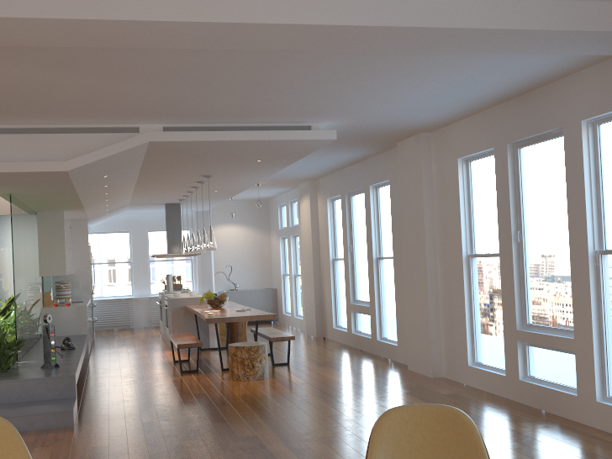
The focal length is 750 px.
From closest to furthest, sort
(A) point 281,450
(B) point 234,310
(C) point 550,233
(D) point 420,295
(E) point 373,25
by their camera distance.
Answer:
1. (E) point 373,25
2. (A) point 281,450
3. (C) point 550,233
4. (D) point 420,295
5. (B) point 234,310

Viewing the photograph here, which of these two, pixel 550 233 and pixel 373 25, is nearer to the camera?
pixel 373 25

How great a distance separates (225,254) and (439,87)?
35.7 ft

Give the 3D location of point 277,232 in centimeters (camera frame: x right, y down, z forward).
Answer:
(-61, 6, 1594)

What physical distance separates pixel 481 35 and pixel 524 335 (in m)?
3.18

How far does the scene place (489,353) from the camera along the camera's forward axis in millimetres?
7400

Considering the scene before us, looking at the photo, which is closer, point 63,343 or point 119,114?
point 119,114

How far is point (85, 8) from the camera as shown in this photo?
367 cm

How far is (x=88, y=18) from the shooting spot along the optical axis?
368cm

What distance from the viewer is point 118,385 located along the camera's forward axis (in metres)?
8.58

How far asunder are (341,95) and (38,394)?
3.96m

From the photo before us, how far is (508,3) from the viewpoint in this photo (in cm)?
428

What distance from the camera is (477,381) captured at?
24.6 ft

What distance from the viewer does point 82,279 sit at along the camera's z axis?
44.7ft

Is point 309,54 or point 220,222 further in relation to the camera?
point 220,222

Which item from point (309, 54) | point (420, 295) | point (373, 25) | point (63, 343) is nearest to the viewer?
point (373, 25)

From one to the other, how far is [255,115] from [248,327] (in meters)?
8.98

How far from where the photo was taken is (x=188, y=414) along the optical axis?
22.3ft

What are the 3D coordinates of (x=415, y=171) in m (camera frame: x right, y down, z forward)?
(1.23, -0.66, 8.48)

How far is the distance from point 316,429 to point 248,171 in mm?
4408

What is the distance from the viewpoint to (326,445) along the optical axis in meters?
5.49

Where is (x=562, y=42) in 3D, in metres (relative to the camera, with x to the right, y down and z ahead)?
(1.56, -1.13, 4.62)

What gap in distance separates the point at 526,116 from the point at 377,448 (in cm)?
418
